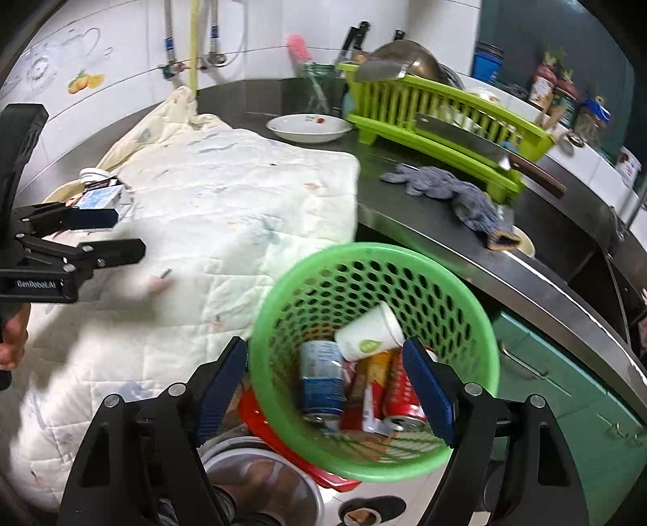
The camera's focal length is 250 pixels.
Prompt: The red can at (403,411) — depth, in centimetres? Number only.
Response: 24.8

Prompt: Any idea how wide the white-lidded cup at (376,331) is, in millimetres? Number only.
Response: 56

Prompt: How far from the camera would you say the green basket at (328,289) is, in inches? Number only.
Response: 13.4

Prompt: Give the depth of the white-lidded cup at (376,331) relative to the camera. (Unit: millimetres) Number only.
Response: 317

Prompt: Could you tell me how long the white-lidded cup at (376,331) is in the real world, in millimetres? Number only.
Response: 89

